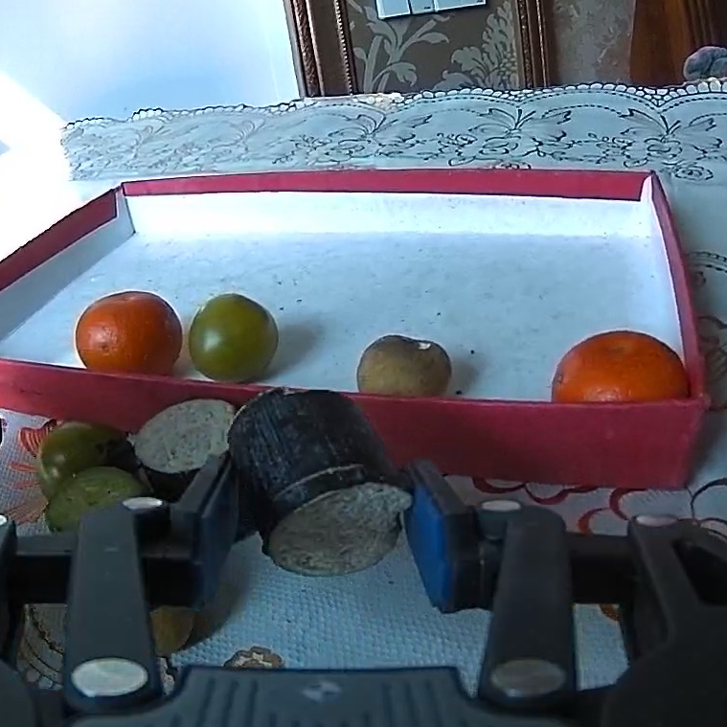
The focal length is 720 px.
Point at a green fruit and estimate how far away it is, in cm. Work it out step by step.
Position in the image: (231, 338)
Endpoints: (193, 320), (272, 360)
Span in pixels = sqrt((272 - 193)^2 + (360 - 320)^2) = 89 px
Actual span: about 3.4 cm
Distance from the camera = focal length * actual span / span in pixels = 720 * 3.4 / 89 = 27.5 cm
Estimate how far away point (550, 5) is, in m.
1.066
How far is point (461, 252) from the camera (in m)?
0.346
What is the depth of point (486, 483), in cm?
20.9
